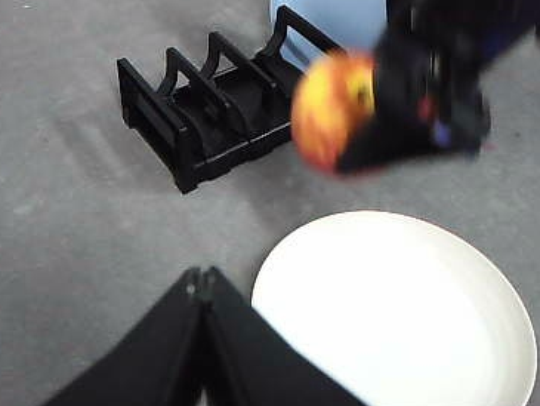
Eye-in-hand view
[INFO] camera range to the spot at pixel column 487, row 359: 511 mm
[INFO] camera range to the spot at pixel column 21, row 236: 560 mm
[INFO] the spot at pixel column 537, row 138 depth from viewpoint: 677 mm
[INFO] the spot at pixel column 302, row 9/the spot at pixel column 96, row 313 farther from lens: the spot at pixel column 302, row 9
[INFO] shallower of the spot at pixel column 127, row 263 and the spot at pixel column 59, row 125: the spot at pixel column 127, row 263
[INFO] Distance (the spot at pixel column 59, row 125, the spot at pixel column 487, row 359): 434 mm
